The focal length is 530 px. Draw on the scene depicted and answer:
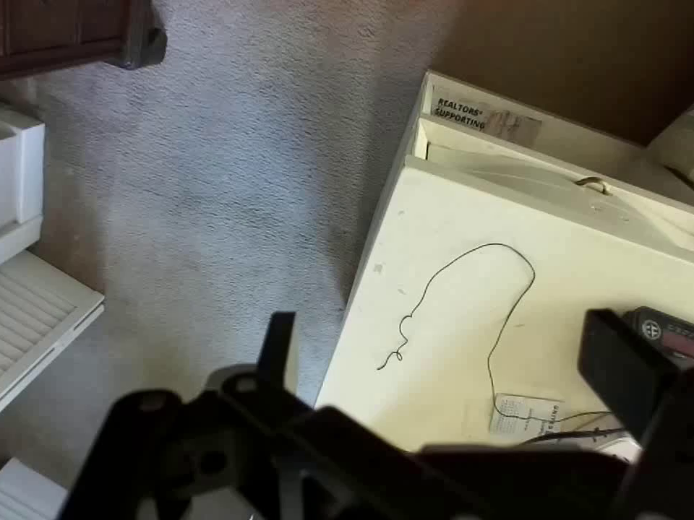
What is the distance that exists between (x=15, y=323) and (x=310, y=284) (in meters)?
0.751

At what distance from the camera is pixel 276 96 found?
114.8cm

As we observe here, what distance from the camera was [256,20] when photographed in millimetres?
1079

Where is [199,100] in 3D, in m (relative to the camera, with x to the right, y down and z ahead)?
(-0.330, -0.357, 1.180)

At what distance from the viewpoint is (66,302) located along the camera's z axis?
1461 millimetres

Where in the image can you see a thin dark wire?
(500, 244)

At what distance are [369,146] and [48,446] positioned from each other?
1.548 m

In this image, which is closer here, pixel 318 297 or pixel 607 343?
pixel 607 343

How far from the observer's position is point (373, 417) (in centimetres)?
65.3

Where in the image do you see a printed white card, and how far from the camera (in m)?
[524,417], 0.614 m

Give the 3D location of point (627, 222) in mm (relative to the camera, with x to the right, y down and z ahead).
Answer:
(303, -40, 576)

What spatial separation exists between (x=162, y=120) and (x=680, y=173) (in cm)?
105.5

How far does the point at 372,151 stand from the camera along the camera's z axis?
3.839 feet

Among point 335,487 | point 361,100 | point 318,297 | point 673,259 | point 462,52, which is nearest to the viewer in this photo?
point 335,487

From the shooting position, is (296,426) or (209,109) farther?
(209,109)

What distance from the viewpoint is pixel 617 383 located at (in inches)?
5.50

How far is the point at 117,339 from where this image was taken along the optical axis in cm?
156.6

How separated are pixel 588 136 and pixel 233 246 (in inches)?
33.31

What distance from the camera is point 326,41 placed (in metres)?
1.075
